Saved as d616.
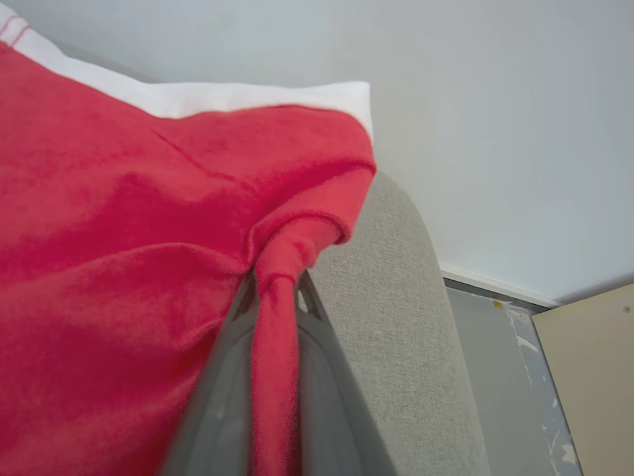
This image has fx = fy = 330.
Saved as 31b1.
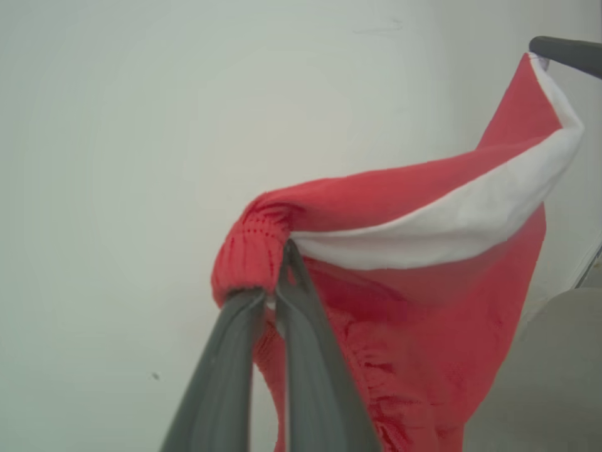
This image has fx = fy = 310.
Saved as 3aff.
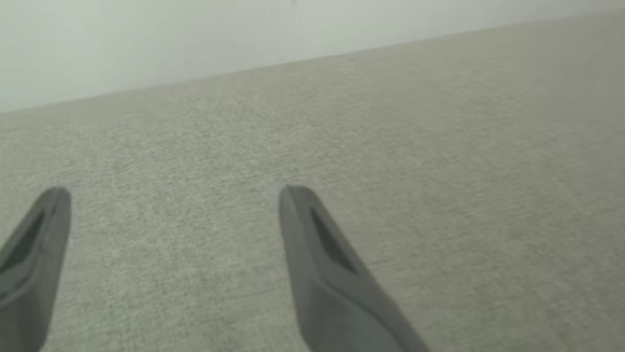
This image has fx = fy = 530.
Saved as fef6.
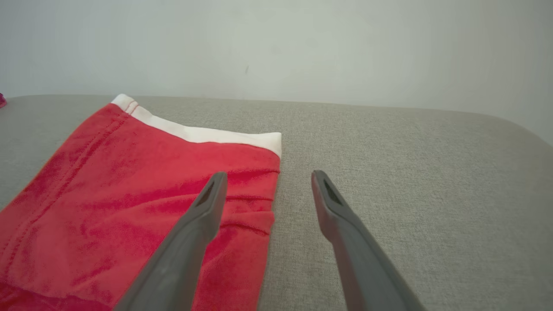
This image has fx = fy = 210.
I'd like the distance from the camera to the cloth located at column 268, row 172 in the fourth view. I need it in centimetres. 18.1 centimetres.
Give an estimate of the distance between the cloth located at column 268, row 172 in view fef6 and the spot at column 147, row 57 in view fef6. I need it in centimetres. 49.5 centimetres.
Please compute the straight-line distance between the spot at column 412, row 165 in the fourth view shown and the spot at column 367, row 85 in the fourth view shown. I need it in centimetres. 29.6 centimetres.
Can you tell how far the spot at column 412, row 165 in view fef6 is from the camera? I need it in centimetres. 22.9 centimetres.
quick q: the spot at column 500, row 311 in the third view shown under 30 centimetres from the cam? Yes.
